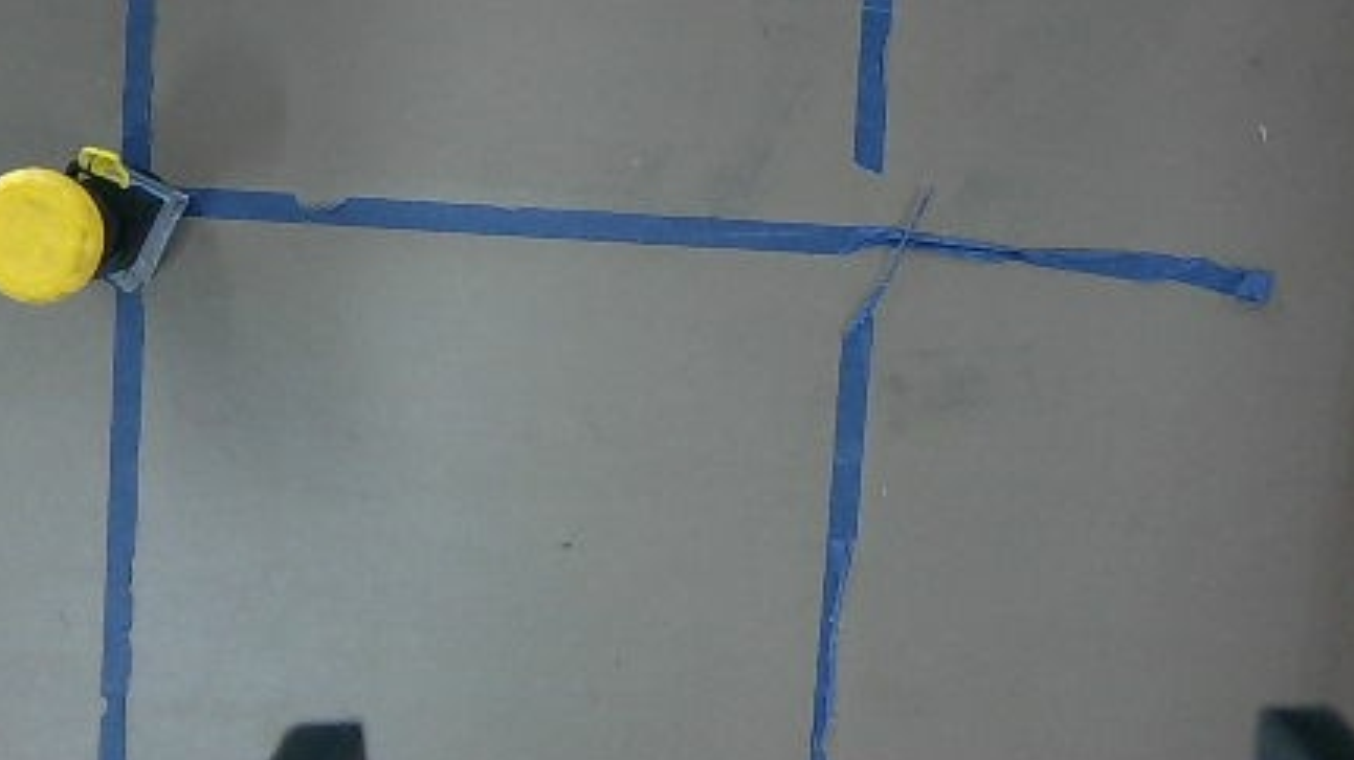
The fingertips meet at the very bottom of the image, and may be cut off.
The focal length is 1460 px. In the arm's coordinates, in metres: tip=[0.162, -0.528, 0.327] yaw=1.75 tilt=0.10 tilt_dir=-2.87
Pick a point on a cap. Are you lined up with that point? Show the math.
Cap: pixel (36, 221)
Where the gripper would land: (751, 394)
Error right in the image: about -0.202 m
Error up in the image: about 0.063 m
Image right, in the arm's axes = (cos(yaw), sin(yaw)) = (cos(1.75), sin(1.75)) = (-0.178, 0.984)
Image up, in the arm's axes = (-sin(yaw), cos(yaw)) = (-0.984, -0.178)
Move = error right * image right + error up * image up = -0.202 * (-0.178, 0.984) + 0.063 * (-0.984, -0.178) = (-0.026, -0.210) m
Target = tip + move = (0.162, -0.528) + (-0.026, -0.210) = (0.136, -0.738) m
Distance to move = sqrt((-0.026)^2 + (-0.210)^2) = 0.212 m
Lined up (within 0.02 m)? 0.212 >= 0.02, so no
